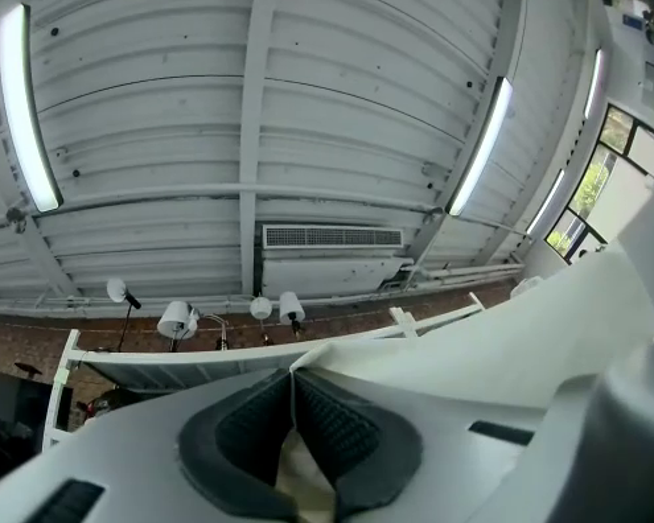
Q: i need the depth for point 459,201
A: 1.530 m
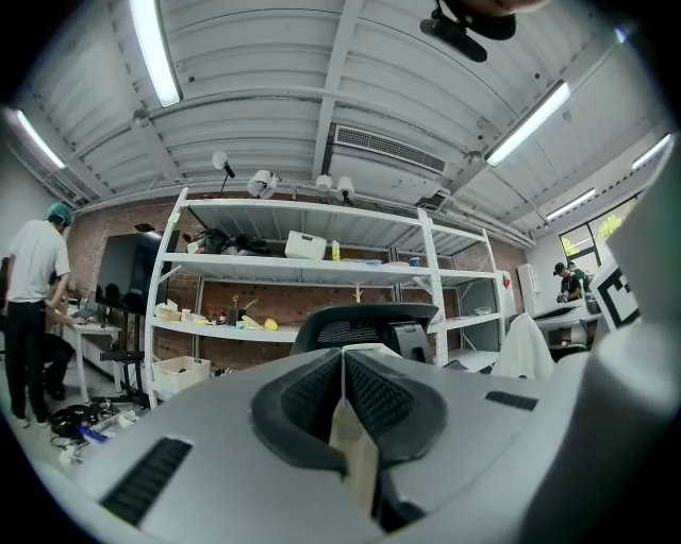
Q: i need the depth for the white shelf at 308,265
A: 0.923 m
